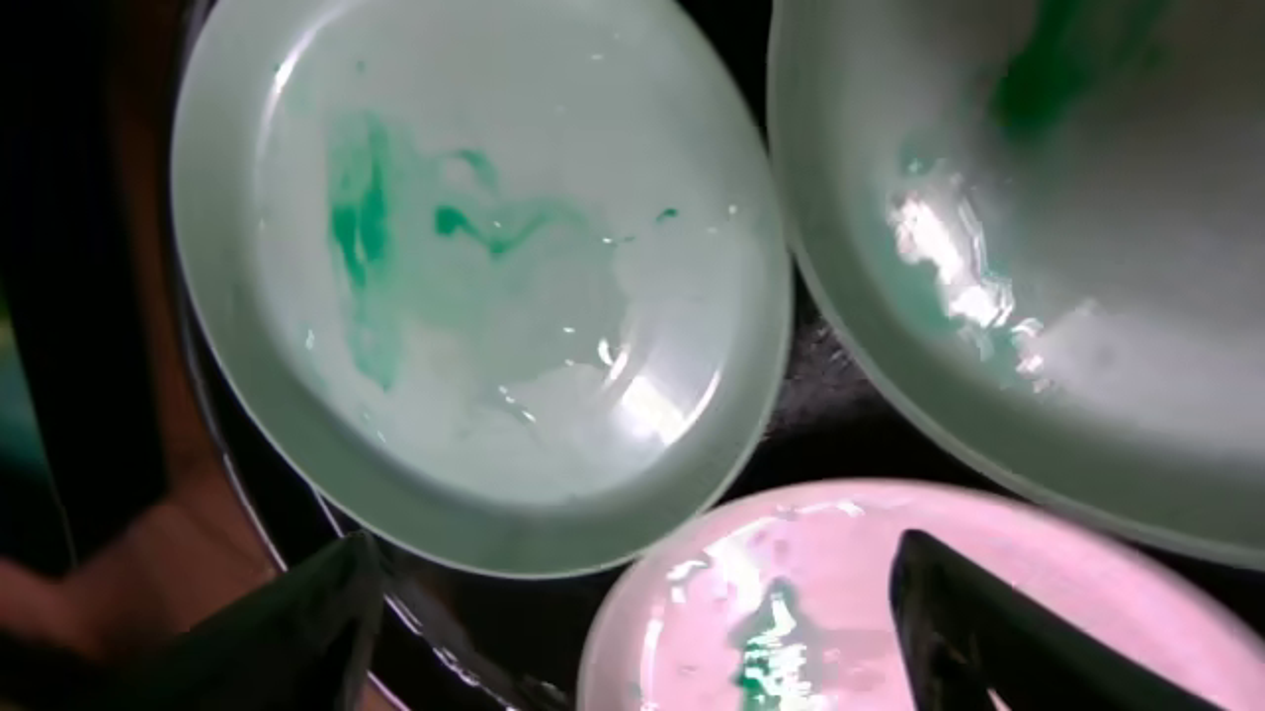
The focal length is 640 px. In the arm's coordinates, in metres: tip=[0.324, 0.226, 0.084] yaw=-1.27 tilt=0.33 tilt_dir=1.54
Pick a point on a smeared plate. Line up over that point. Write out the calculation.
Smeared plate: at (475, 277)
Going straight down, the gripper lands at: (724, 391)
Error right in the picture ≈ -0.076 m
Error up in the picture ≈ 0.025 m
Picture right, in the arm's axes = (cos(yaw), sin(yaw)) = (cos(-1.27), sin(-1.27)) = (0.296, -0.955)
Picture up, in the arm's axes = (-sin(yaw), cos(yaw)) = (0.955, 0.296)
Move = error right × picture right + error up × picture up = -0.076 × (0.296, -0.955) + 0.025 × (0.955, 0.296) = (0.001, 0.080) m
Target = tip + move = (0.324, 0.226) + (0.001, 0.080) = (0.325, 0.306) m
Length of the move = √(0.001² + 0.080²) = 0.080 m
Lined up before moving (within 0.02 m)? 0.080 ≥ 0.02, so no
